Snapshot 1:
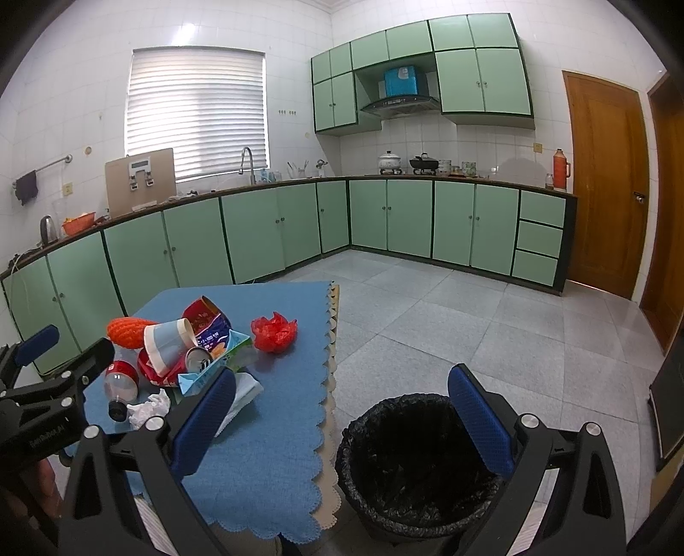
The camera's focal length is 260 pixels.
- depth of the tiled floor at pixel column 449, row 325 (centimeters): 132
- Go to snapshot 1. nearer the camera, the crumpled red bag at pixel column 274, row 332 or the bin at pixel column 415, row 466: crumpled red bag
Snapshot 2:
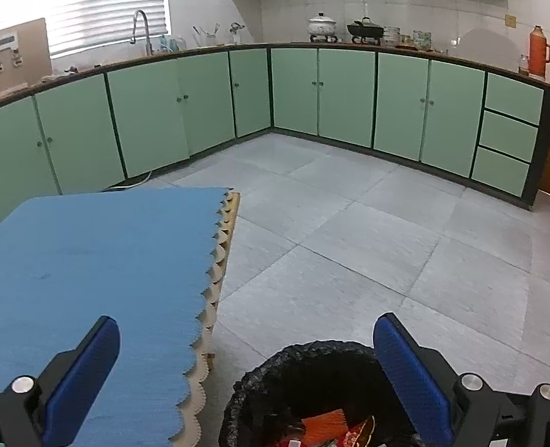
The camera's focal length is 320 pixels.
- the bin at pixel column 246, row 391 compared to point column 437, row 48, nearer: bin at pixel column 246, row 391
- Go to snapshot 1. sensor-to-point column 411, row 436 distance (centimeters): 56
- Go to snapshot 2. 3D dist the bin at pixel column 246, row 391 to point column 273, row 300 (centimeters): 57
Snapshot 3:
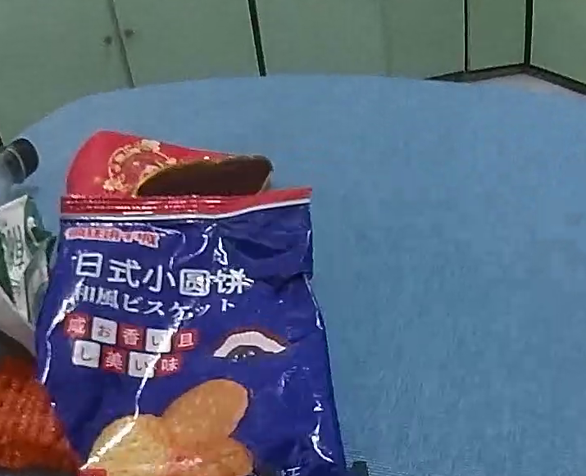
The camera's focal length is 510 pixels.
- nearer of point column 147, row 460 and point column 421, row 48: point column 147, row 460
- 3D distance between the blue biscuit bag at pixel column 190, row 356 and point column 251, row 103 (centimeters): 30
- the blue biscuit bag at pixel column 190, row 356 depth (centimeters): 13
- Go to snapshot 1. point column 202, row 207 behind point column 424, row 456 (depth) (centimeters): 94
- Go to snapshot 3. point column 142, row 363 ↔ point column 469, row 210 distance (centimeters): 16
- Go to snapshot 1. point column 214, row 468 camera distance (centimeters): 21
